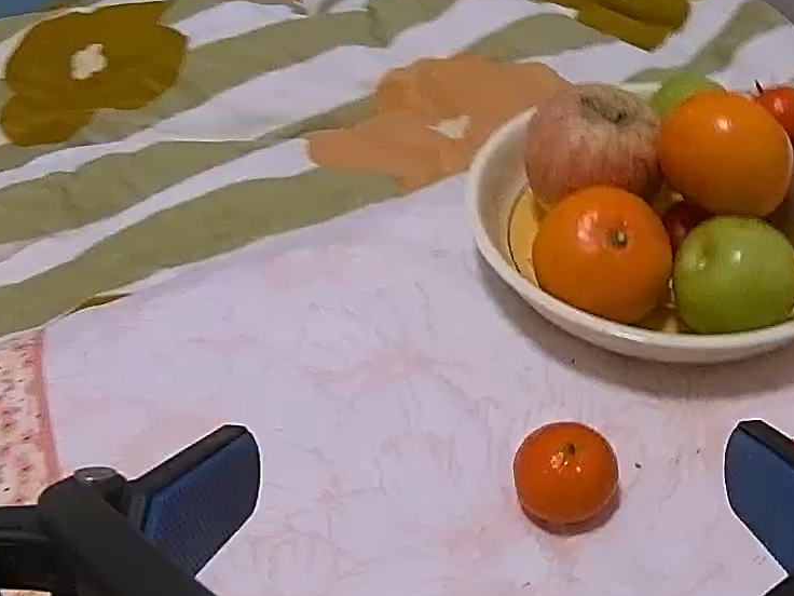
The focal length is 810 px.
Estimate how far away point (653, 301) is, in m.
0.325
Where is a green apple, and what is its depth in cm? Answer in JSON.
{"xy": [737, 269], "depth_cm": 30.9}
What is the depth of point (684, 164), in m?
0.326
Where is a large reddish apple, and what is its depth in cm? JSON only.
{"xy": [593, 133], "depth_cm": 35.1}
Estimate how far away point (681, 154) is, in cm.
32.7
